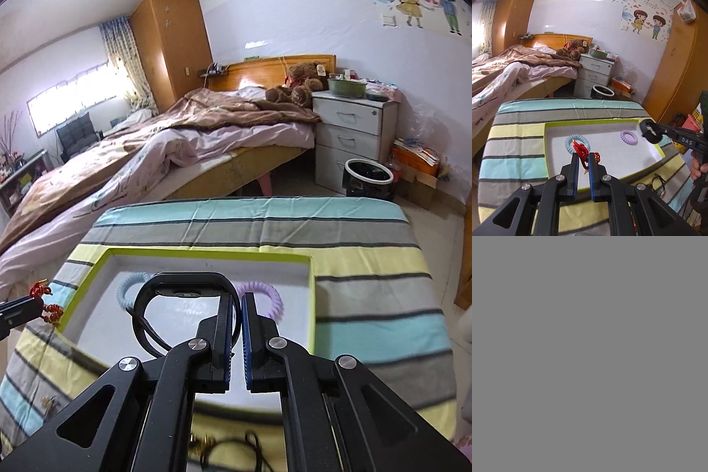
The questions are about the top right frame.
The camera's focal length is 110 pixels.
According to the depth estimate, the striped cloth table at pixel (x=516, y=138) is 0.21 metres from the camera.
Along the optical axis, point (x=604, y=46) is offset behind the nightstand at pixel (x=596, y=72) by 0.21 metres.
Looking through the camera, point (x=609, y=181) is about 0.07 metres away.
